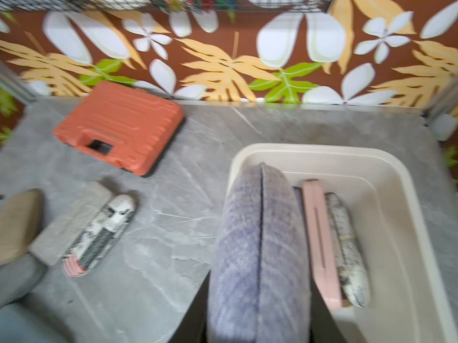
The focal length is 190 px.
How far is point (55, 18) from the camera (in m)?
0.429
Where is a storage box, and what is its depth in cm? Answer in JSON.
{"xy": [406, 314], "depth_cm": 21.6}
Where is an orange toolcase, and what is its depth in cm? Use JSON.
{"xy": [121, 125], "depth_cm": 46.2}
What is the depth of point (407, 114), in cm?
50.8
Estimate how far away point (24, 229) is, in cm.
38.7
